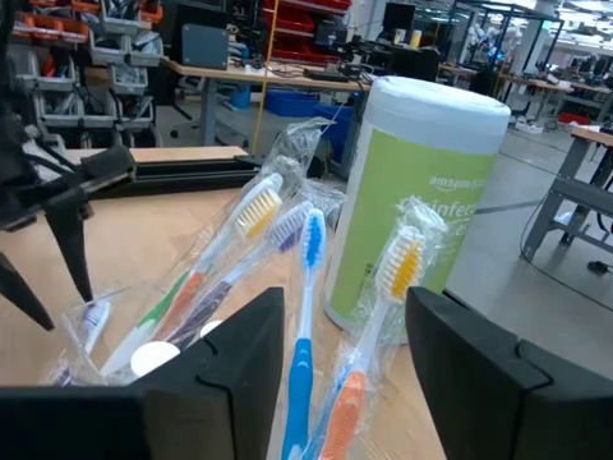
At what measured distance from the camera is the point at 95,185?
0.31 m

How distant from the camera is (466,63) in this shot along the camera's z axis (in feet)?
17.80

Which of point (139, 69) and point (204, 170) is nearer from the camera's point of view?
point (204, 170)

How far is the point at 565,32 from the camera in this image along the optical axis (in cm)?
519.3

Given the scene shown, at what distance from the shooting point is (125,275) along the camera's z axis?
15.36 inches

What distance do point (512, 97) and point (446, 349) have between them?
6464mm

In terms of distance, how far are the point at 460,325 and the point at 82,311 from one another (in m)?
0.34

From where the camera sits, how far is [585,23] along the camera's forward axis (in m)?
5.06

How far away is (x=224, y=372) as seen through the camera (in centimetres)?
6.2

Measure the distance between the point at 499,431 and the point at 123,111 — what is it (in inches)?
87.56

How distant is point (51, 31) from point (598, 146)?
9.961 feet

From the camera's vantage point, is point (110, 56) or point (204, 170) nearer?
point (204, 170)

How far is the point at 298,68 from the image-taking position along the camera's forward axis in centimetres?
254.8

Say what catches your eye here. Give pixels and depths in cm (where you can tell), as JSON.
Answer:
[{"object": "canister", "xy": [413, 192], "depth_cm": 30.0}, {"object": "brush heads", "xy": [309, 243]}]

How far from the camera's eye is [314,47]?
157.44 inches

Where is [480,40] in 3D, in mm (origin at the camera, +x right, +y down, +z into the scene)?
(2251, -2449, 5329)

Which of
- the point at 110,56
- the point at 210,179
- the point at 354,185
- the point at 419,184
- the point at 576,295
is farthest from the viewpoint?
the point at 576,295

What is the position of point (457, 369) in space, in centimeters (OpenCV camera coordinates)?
(2.8, 2.6, 7.7)
